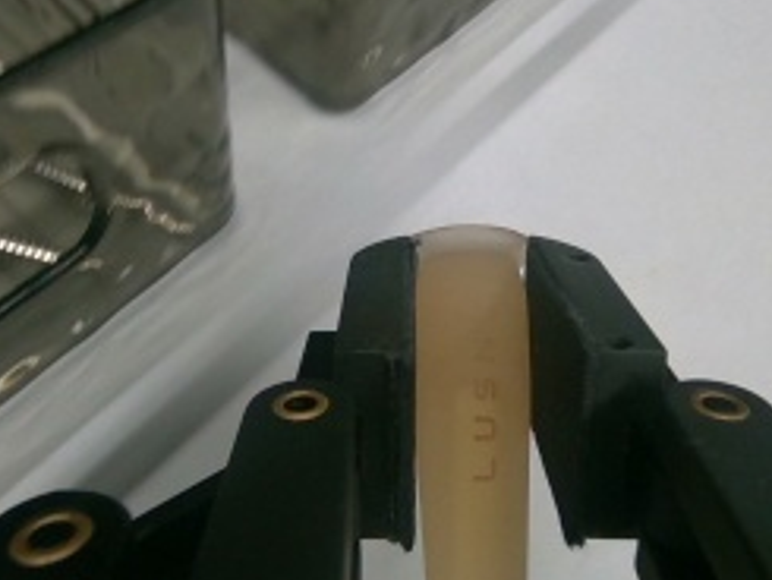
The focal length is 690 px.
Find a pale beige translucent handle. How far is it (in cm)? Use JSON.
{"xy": [474, 395], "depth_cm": 7.8}
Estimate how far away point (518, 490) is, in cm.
7.6
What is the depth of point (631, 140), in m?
0.20
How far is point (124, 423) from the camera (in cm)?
14.2
